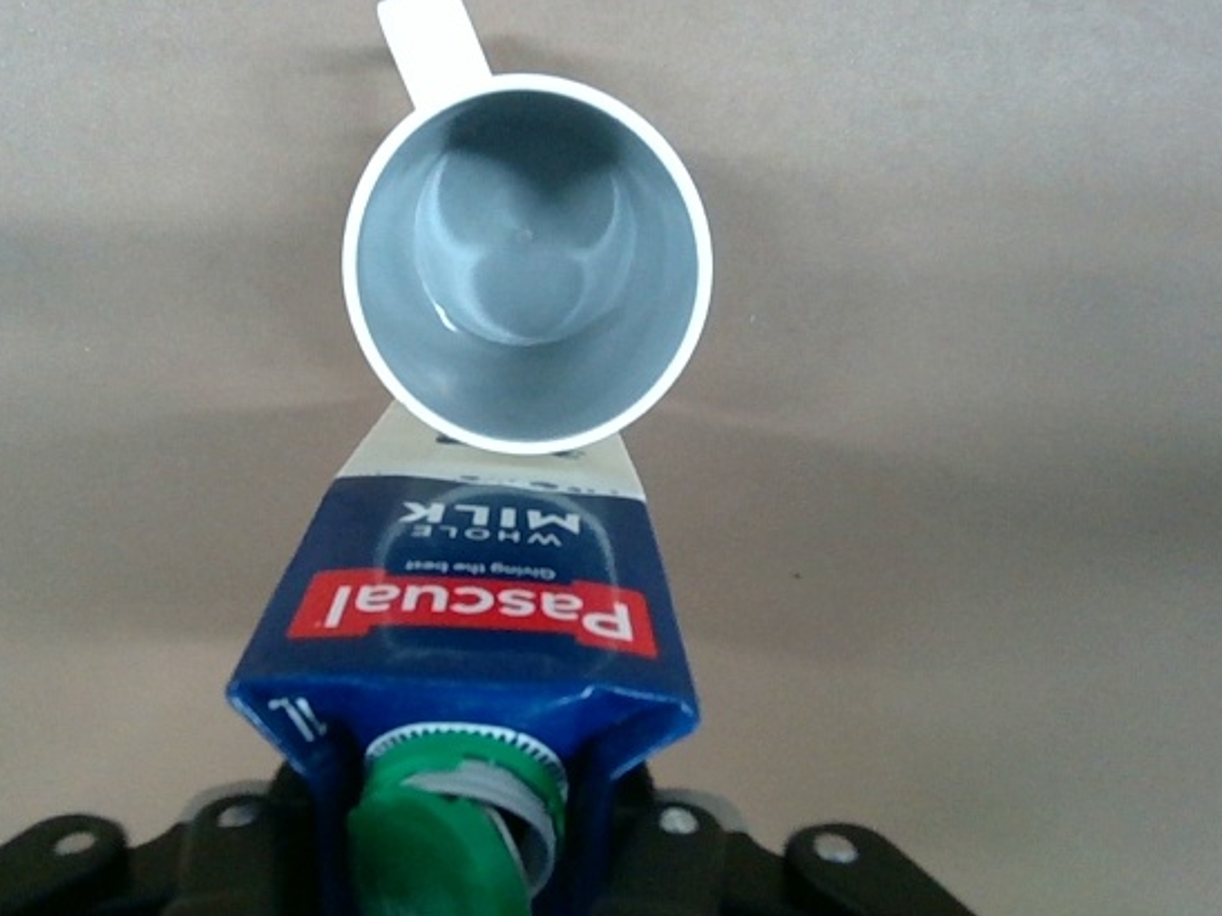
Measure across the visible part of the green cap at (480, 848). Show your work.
True span ~ 2.8 cm
Edge pixels: (349, 848), (557, 848)
Span in pixels = 557 - 349 = 208 px
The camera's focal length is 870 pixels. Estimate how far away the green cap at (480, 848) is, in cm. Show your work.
Depth = focal length * true span / span in pixels = 870 * 2.8 / 208 = 11.7 cm
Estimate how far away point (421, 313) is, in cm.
25.9
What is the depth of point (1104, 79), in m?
0.263
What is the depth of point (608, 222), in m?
0.272
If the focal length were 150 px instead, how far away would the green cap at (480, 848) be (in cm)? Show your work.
Depth = focal length * true span / span in pixels = 150 * 2.8 / 208 = 2.0 cm
